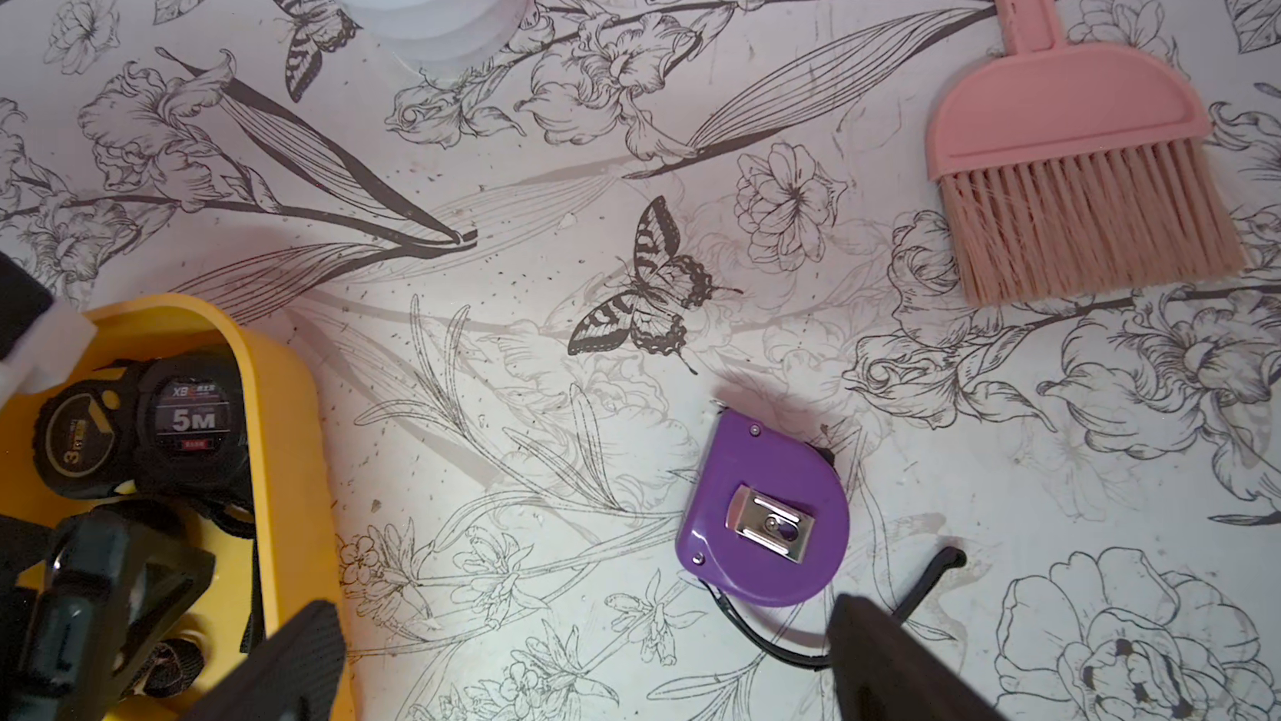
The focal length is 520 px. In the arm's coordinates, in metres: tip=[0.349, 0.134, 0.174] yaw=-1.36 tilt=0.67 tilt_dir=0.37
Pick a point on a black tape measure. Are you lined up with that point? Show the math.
Black tape measure: pixel (145, 426)
Going straight down, the gripper lands at: (628, 516)
Gap right in the image ≈ -0.226 m
Gap up in the image ≈ 0.037 m
Image right, in the arm's axes = (cos(yaw), sin(yaw)) = (cos(-1.36), sin(-1.36)) = (0.209, -0.978)
Image up, in the arm's axes = (-sin(yaw), cos(yaw)) = (0.978, 0.209)
Move = gap right × image right + gap up × image up = -0.226 × (0.209, -0.978) + 0.037 × (0.978, 0.209) = (-0.011, 0.229) m
Goal = tip + move = (0.349, 0.134) + (-0.011, 0.229) = (0.338, 0.363) m
Length of the move = √((-0.011)² + 0.229²) = 0.229 m
Lined up (within 0.02 m)? 0.229 ≥ 0.02, so no
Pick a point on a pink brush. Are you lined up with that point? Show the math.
Pink brush: pixel (1067, 134)
Going straight down, the gripper lands at: (628, 516)
Gap right in the image ≈ 0.212 m
Gap up in the image ≈ 0.170 m
Image right, in the arm's axes = (cos(yaw), sin(yaw)) = (cos(-1.36), sin(-1.36)) = (0.209, -0.978)
Image up, in the arm's axes = (-sin(yaw), cos(yaw)) = (0.978, 0.209)
Move = gap right × image right + gap up × image up = 0.212 × (0.209, -0.978) + 0.170 × (0.978, 0.209) = (0.211, -0.172) m
Goal = tip + move = (0.349, 0.134) + (0.211, -0.172) = (0.560, -0.038) m
Length of the move = √(0.211² + (-0.172)²) = 0.272 m
Lined up (within 0.02 m)? 0.272 ≥ 0.02, so no
